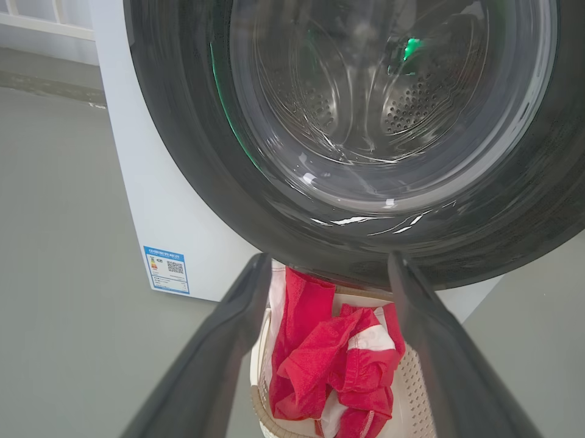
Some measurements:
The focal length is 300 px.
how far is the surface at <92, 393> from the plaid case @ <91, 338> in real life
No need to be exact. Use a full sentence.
I can't find the plaid case in this picture.
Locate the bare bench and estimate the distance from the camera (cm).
I can't find the bare bench in this picture.
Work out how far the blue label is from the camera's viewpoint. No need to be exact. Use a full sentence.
The estimated depth of the blue label from the camera is 53 cm.
